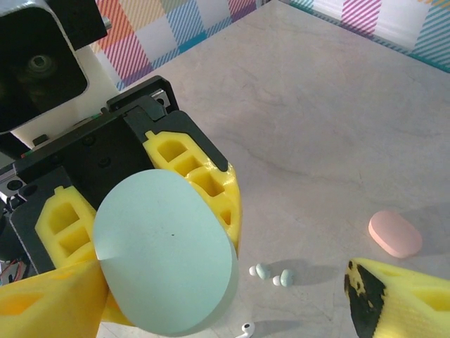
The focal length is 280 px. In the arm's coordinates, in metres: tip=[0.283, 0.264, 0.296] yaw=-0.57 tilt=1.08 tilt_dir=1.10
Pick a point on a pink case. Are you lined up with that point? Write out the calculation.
Pink case: at (395, 233)
Spot straight below the gripper: (226, 274)
Gap right in the image ~ 0.160 m
Gap up in the image ~ 0.103 m
Image right, in the arm's axes = (cos(yaw), sin(yaw)) = (cos(-0.57), sin(-0.57)) = (0.842, -0.540)
Image up, in the arm's axes = (-sin(yaw), cos(yaw)) = (0.540, 0.842)
Move = gap right * image right + gap up * image up = 0.160 * (0.842, -0.540) + 0.103 * (0.540, 0.842) = (0.190, 0.000) m
Goal = tip + move = (0.283, 0.264) + (0.190, 0.000) = (0.473, 0.264) m
Distance to move = sqrt(0.190**2 + 0.000**2) = 0.190 m
Lined up (within 0.02 m)? 0.190 >= 0.02, so no
